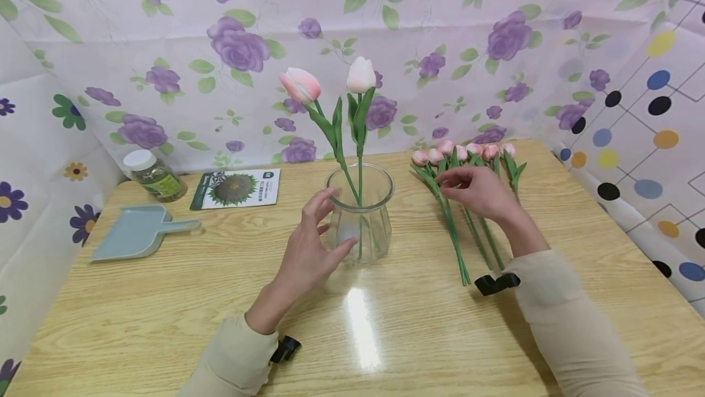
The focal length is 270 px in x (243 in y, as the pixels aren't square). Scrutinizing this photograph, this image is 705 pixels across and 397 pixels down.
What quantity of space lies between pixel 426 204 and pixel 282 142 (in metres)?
0.343

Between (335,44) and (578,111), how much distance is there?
538 millimetres

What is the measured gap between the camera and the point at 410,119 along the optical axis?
59.2cm

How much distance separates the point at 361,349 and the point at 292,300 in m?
0.144

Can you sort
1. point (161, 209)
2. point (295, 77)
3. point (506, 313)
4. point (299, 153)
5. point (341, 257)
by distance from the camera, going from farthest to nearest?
1. point (299, 153)
2. point (161, 209)
3. point (506, 313)
4. point (341, 257)
5. point (295, 77)

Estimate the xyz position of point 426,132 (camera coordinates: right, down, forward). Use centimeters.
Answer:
(16.7, -17.1, 62.5)

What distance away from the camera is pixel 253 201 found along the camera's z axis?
55.6 cm

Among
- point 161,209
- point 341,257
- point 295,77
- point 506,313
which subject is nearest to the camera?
point 295,77

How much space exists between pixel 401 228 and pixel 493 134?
376 millimetres

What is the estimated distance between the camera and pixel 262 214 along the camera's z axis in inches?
21.26

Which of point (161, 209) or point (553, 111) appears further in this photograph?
point (553, 111)

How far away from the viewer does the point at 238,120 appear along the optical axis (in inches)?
20.70

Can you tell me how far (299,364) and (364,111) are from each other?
39.2 centimetres

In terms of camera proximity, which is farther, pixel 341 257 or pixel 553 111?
pixel 553 111

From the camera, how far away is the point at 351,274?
46.2cm

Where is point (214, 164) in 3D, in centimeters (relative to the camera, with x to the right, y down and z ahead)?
(-31.2, -8.7, 60.2)

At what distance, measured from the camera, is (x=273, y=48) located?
0.434 m

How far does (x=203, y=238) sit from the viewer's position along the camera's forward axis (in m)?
0.511

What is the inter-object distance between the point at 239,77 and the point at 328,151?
0.245 metres

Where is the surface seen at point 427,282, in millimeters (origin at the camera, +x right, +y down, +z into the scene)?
(122, 154, 454)

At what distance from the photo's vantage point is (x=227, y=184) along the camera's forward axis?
22.76 inches

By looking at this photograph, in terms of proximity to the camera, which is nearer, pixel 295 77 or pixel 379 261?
pixel 295 77

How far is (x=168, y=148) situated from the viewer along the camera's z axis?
550 mm
